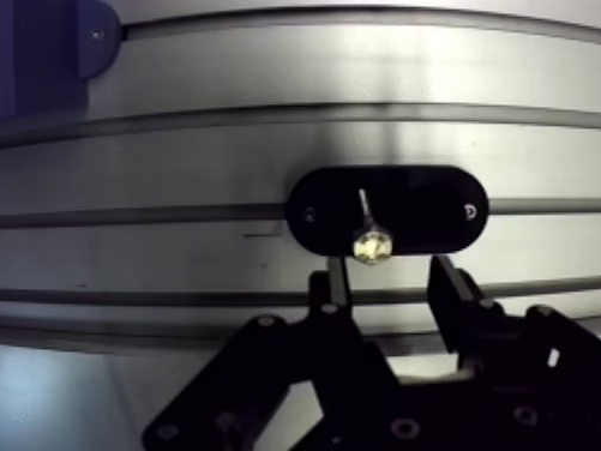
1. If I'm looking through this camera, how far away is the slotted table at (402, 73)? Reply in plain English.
It's about 21.6 cm away.
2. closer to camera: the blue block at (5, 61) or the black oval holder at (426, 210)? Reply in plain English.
The blue block is the nearer one.
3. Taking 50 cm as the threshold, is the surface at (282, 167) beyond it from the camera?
No.
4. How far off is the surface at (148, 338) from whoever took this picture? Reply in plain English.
I'd say 26.1 cm.
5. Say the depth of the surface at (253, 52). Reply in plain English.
21.6 cm from the camera.
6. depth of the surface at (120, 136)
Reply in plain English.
I'd estimate 23.0 cm.
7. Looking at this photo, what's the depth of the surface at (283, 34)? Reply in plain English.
Depth: 21.4 cm.
